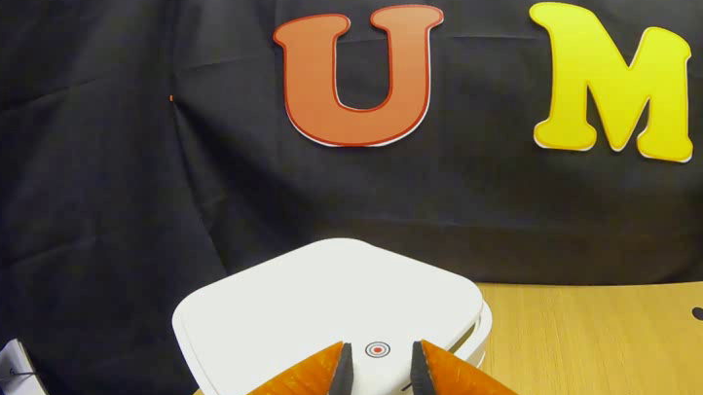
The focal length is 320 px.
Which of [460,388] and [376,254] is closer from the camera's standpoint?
[460,388]

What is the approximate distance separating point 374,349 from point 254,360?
7.5 centimetres

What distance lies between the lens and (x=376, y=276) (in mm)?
242

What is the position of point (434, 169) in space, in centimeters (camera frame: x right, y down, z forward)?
(13.5, -5.3, 49.6)

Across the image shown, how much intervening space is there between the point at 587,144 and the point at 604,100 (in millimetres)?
95

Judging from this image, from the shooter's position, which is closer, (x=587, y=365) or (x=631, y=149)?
(x=587, y=365)

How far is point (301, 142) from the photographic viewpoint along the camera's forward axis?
1.810ft

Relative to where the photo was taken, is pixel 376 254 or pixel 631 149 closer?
pixel 376 254

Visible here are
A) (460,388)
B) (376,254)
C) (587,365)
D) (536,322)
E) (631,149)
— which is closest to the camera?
(460,388)

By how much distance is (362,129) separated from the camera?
512mm

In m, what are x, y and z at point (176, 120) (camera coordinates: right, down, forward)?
(-0.404, -0.206, 0.617)

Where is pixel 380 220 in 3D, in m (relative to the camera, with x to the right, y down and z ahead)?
(0.051, 0.046, 0.550)

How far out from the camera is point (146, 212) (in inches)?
22.80

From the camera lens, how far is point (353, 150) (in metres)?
0.527

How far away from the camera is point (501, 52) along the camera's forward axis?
0.408m

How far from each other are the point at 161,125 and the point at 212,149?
15.0 centimetres

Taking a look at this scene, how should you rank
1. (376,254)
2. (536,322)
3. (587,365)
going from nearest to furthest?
(376,254)
(587,365)
(536,322)

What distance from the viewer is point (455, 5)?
1.344 ft

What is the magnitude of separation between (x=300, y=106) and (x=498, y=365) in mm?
598

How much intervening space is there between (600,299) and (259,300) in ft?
2.077

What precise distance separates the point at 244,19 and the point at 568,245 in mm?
816

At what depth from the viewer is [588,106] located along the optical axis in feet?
1.242

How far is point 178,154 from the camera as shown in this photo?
24.79 inches
